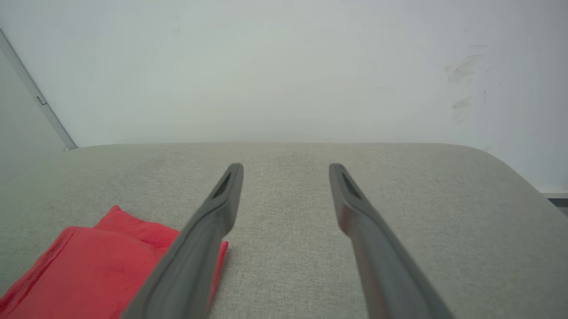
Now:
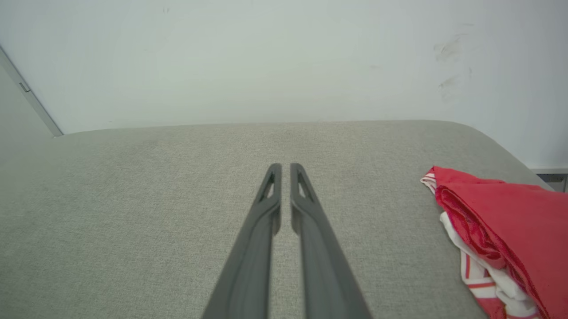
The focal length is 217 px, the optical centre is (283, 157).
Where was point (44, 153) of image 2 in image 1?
[54, 169]
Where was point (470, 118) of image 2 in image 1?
[484, 140]
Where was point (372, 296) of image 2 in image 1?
out of view
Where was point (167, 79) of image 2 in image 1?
[177, 96]
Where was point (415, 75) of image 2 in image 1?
[426, 96]
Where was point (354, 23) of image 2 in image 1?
[363, 45]
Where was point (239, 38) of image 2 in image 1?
[248, 58]
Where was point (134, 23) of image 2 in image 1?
[147, 43]
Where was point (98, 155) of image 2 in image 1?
[104, 173]
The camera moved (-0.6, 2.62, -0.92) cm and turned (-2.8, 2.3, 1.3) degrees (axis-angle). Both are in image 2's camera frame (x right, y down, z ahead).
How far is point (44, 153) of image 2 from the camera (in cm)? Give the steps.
Match in image 1: (54, 169)
Lens distortion: too large to triangulate
Depth by eye ≈ 47.7 cm
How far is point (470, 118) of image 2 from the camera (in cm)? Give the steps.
Match in image 1: (484, 140)
Lens distortion: too large to triangulate
Depth by eye ≈ 62.2 cm
